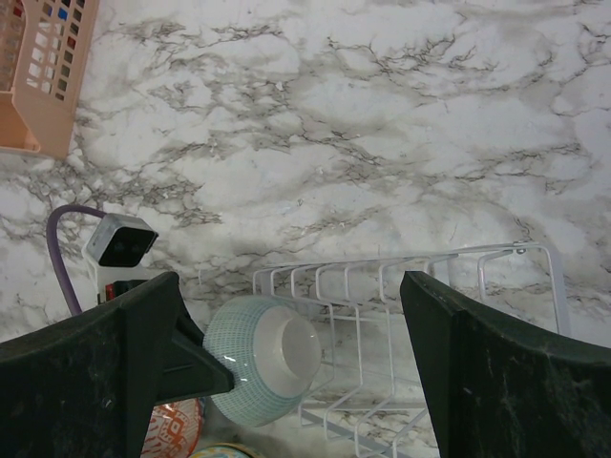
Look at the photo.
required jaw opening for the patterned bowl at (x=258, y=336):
79 millimetres.
